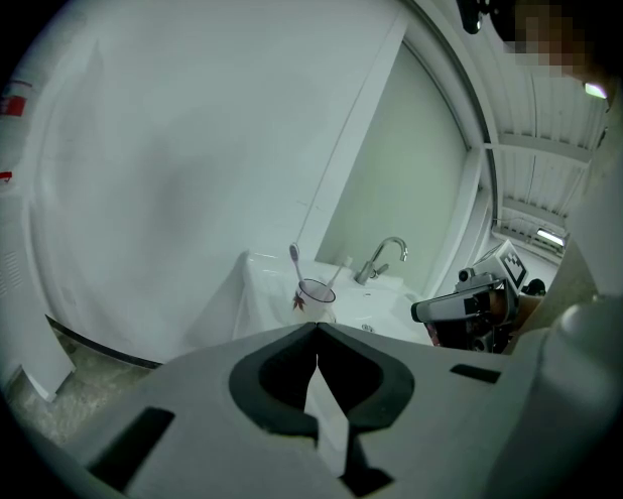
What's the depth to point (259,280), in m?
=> About 0.389 meters.
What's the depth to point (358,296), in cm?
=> I'd say 61.5 centimeters.
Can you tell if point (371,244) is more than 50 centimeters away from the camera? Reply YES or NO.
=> YES
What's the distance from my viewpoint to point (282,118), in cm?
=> Close to 36.6 centimeters.
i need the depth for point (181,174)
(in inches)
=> I'd say 12.6 inches.
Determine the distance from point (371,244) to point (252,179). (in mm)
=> It's about 763 millimeters.
